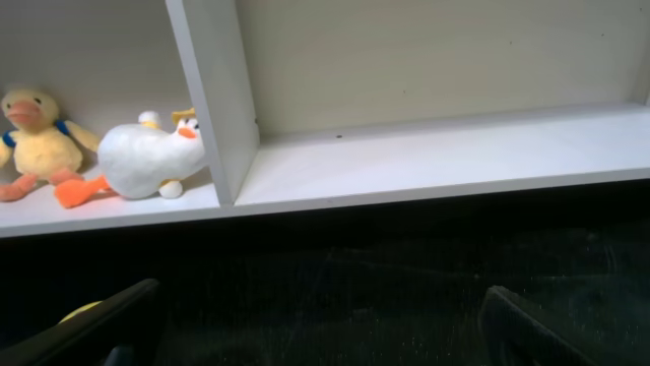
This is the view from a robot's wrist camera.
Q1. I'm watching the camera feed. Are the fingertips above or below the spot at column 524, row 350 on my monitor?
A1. The fingertips appear above the spot at column 524, row 350 in the 2D image.

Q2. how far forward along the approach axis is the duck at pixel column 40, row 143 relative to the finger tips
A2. Looking down the gripper's axis, the fingertips are behind the duck at pixel column 40, row 143 by 27.7 centimetres.

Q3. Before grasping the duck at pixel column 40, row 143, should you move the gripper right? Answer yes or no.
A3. No.

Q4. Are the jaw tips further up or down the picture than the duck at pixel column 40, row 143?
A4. In the picture, the jaw tips appear further down.

